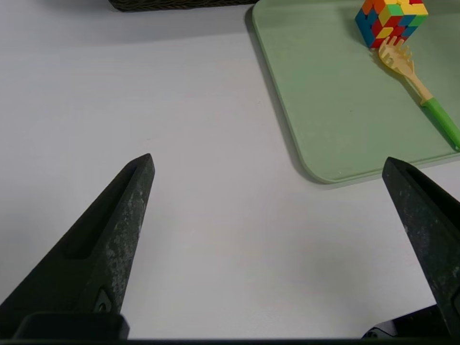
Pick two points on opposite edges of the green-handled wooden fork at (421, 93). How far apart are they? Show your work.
Physical size ≈ 17.3 cm
Opposite edges: (385, 39), (459, 150)
Apparent size = √((459 - 385)² + (150 - 39)²) = 133 px
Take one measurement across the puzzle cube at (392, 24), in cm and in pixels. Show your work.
Physical size ≈ 7.8 cm
Opposite edges: (357, 24), (420, 24)
Apparent size = 420 - 357 = 63 px
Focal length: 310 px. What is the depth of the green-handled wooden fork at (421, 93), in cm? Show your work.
Distance from the camera = focal length · physical size / apparent size = 310 · 17.3 / 133 = 40.3 cm
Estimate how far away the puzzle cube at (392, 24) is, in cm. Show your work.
Distance from the camera = focal length · physical size / apparent size = 310 · 7.8 / 63 = 38.4 cm
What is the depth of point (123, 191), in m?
0.102
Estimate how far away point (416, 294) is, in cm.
30.8
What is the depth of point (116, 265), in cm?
8.7
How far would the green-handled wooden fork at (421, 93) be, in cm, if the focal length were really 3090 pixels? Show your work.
Distance from the camera = focal length · physical size / apparent size = 3090 · 17.3 / 133 = 401.9 cm
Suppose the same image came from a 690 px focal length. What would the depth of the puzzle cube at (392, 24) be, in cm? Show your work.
Distance from the camera = focal length · physical size / apparent size = 690 · 7.8 / 63 = 85.4 cm
